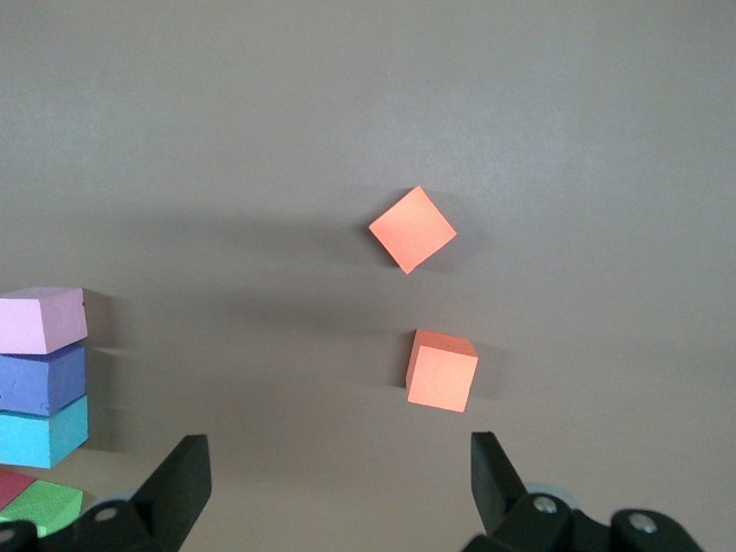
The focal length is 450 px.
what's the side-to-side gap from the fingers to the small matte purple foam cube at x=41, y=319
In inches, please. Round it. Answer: 13 inches to the left
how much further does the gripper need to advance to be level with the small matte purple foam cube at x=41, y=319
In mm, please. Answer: 292 millimeters
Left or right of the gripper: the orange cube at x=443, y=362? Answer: right
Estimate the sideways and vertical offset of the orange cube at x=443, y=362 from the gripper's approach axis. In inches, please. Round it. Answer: 3 inches to the right and 2 inches down
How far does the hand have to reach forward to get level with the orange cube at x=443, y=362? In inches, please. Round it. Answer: 11 inches
